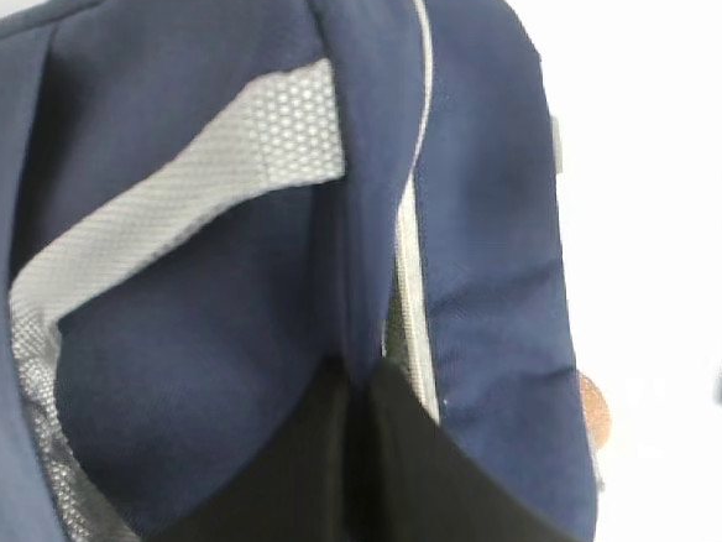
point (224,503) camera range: 6.9 centimeters
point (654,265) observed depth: 46.5 centimeters
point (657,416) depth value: 48.7 centimeters
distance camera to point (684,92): 45.8 centimeters
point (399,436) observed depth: 8.8 centimeters
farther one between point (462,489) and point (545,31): point (545,31)
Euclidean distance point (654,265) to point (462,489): 44.4 centimeters
